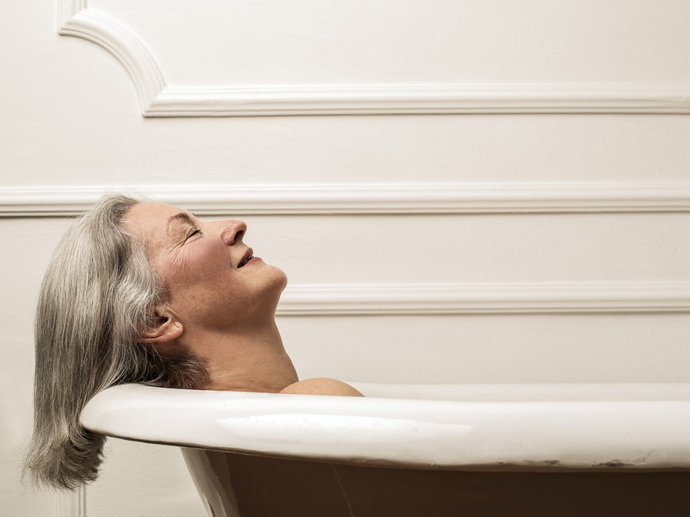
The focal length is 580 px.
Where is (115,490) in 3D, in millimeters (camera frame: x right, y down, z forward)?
(-489, 494, 1238)

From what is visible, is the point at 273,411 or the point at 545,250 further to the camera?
the point at 545,250

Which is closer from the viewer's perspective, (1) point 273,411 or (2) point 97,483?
(1) point 273,411

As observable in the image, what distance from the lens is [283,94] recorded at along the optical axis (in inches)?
53.0

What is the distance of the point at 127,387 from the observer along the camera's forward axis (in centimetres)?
61

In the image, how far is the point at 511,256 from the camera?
133 cm

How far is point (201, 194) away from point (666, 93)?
1100 millimetres

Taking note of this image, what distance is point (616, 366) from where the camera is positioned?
1.29 metres

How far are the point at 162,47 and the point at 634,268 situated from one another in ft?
3.94

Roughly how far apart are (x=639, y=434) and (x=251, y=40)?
4.00 feet

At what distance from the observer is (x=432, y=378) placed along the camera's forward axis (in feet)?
4.21

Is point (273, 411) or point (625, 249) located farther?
point (625, 249)

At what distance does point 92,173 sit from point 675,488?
1.26 m

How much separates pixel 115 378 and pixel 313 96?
32.3 inches

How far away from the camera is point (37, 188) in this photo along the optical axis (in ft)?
4.27

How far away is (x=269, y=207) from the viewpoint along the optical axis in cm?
131

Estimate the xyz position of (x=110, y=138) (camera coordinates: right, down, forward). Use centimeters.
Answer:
(-54, -28, 133)

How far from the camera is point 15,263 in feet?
4.23

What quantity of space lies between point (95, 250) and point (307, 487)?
465 millimetres

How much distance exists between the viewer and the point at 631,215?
1.34 metres

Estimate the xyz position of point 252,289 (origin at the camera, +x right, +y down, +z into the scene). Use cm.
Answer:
(-13, 4, 83)
